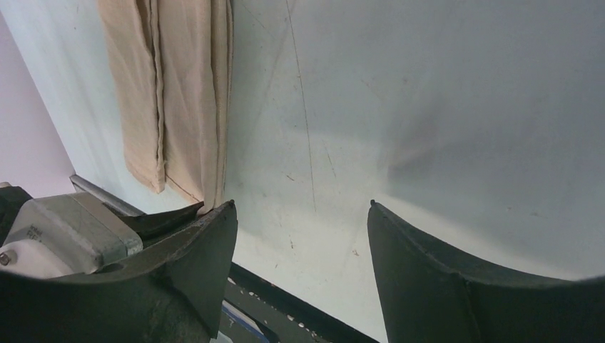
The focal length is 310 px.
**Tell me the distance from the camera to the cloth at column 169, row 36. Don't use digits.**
twenty-three centimetres

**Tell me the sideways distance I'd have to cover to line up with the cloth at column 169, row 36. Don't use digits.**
left: ten centimetres

